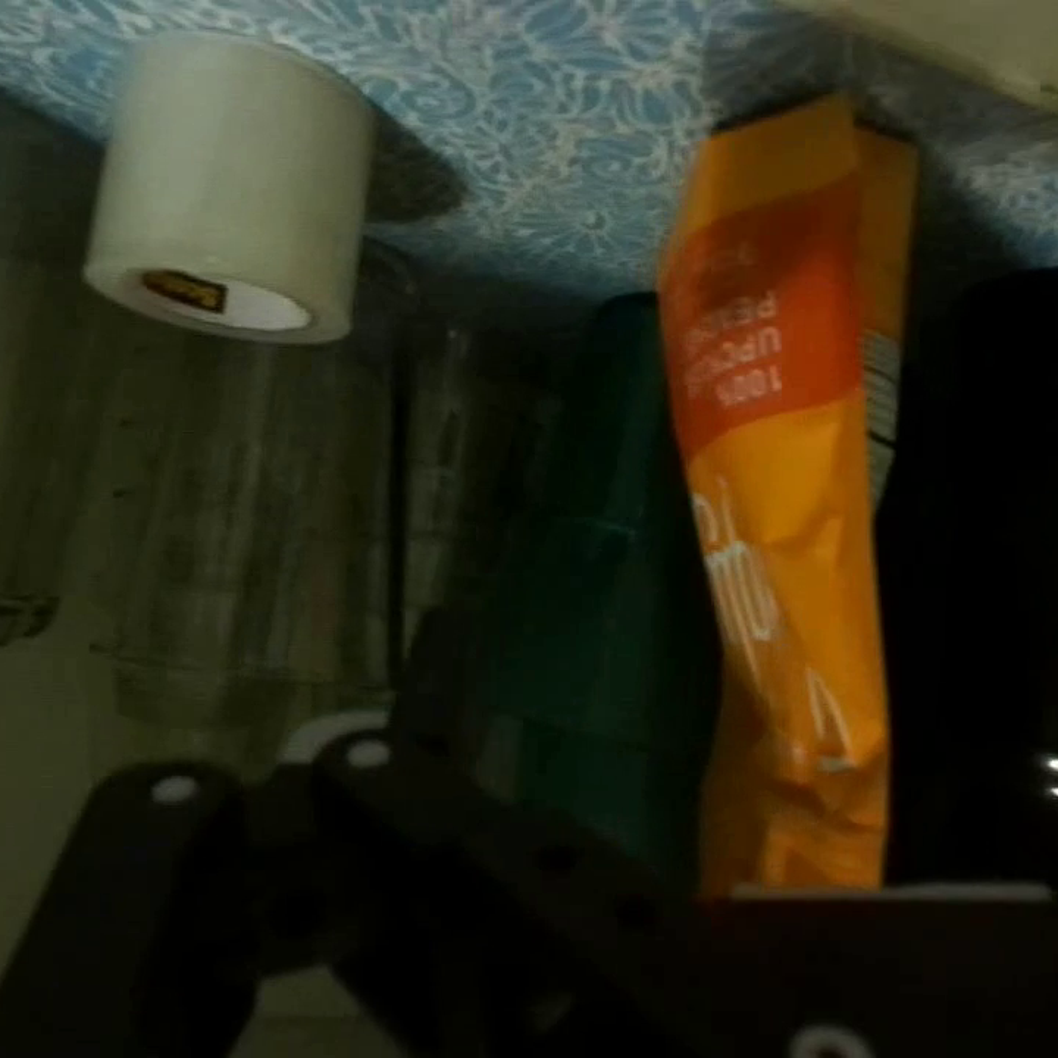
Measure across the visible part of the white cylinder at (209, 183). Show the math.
True size ≈ 5.5 cm
Endpoints: (105, 166), (363, 208)
Size in pixels = √((363 - 105)² + (208 - 166)²) = 261 px
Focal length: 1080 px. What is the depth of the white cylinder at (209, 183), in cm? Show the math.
Depth = focal length · true size / size in pixels = 1080 · 5.5 / 261 = 22.8 cm
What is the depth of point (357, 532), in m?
0.362
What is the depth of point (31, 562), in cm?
34.5
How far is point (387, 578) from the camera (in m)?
0.356
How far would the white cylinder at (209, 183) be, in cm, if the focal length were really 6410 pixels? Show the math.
Depth = focal length · true size / size in pixels = 6410 · 5.5 / 261 = 135.1 cm
